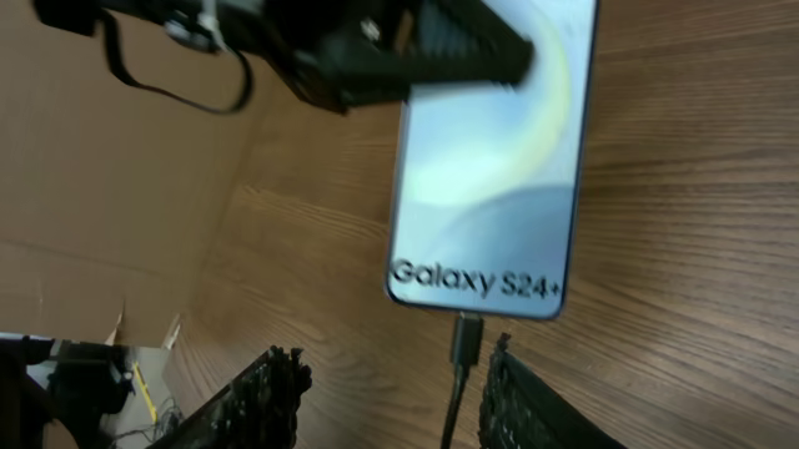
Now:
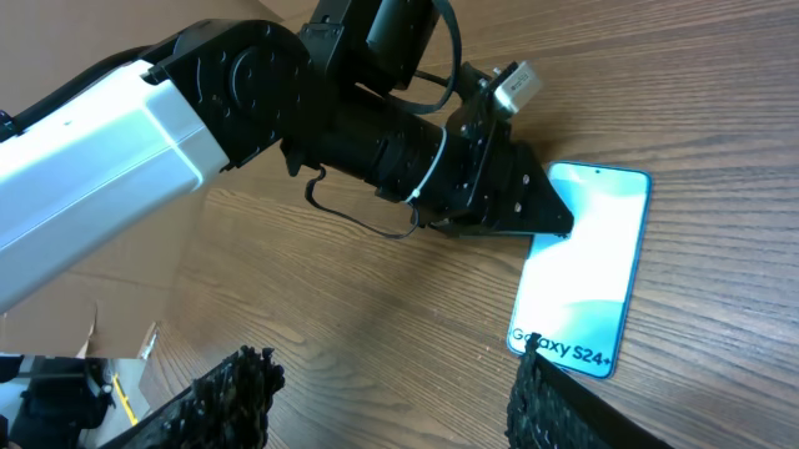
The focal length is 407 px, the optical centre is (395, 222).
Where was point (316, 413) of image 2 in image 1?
[336, 412]
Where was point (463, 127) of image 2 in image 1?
hidden
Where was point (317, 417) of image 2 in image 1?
[337, 415]
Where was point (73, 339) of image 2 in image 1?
[102, 326]
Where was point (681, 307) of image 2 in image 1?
[714, 323]
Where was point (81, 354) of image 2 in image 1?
[110, 341]
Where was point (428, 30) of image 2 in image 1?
moved
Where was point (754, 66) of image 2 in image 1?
out of view
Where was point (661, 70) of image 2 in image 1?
[700, 81]
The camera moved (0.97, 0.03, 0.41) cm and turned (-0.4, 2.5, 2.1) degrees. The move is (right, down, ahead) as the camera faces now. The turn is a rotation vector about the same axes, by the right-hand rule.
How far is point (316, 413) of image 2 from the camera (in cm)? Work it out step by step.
In image 1: (336, 412)
Lens distortion: small
Corrected for the turn = (336, 412) rotated by (0.4, -2.5, -2.1) degrees = (325, 412)
Shift in x = 325 - 316 = 9 px, too small to triangulate
Depth by eye ≈ 47.0 cm
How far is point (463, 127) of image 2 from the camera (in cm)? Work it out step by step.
In image 1: hidden, so can't triangulate
Depth by eye ≈ 28.4 cm
